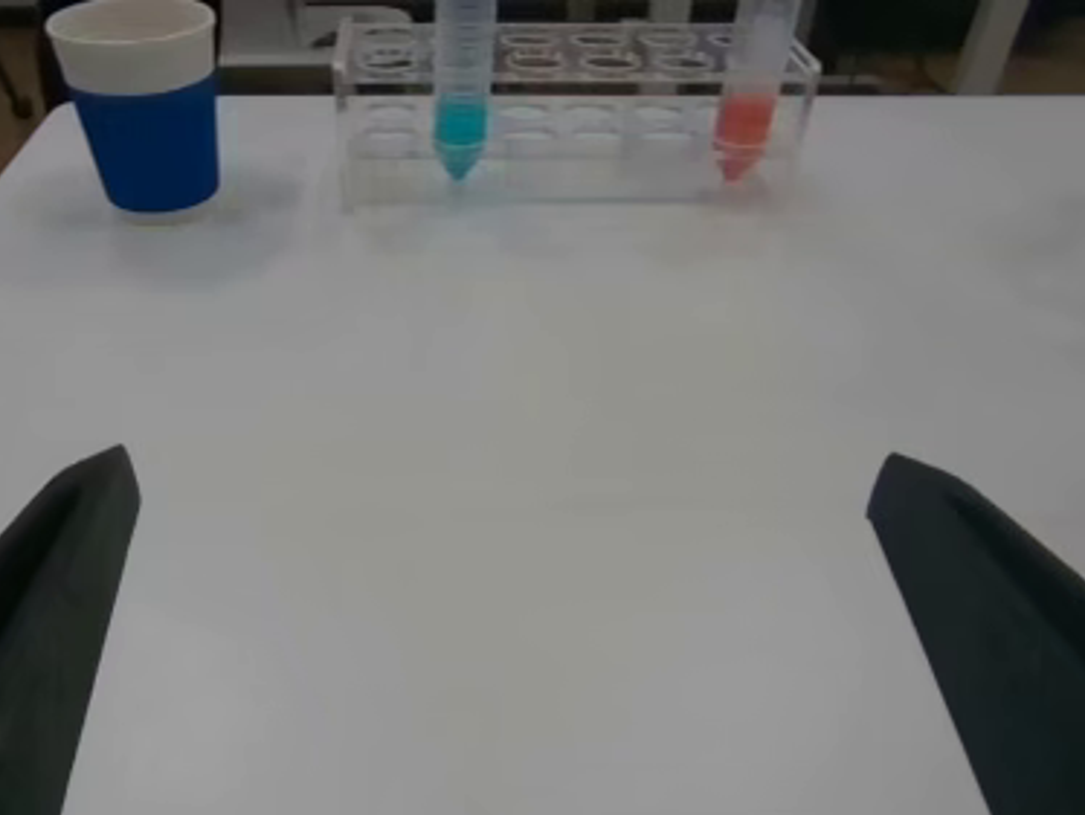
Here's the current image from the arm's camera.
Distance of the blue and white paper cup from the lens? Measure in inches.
~16.7 inches
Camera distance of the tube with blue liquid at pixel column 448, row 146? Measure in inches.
~18.8 inches
